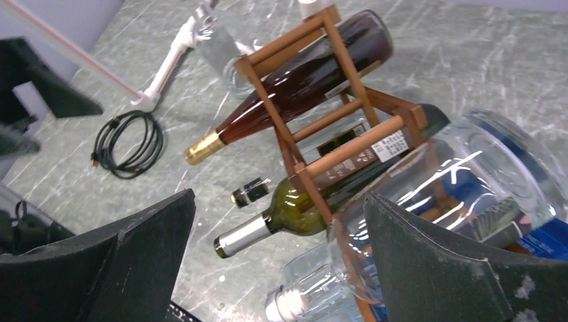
The surface at (164, 76) and the surface at (483, 146): which of them is farther from the lens? Reply in plain English.
Answer: The more distant is the surface at (164, 76).
Give me the range from the camera to the surface at (513, 155). Reply in plain English.
Answer: Roughly 18.1 cm.
How far into the scene is the surface at (3, 141), counting from the camera? Reply in plain English.
Answer: Depth: 27.0 cm.
what depth is the surface at (111, 104) at
Reply in plain English.
Answer: Around 71.4 cm.
How far does the surface at (176, 149) lie from the point of view of this shot? Reply in plain English.
Answer: 60.9 cm, roughly.
Can you tell how far the surface at (301, 293) is from the camera? Reply in plain English.
Answer: Depth: 25.5 cm.
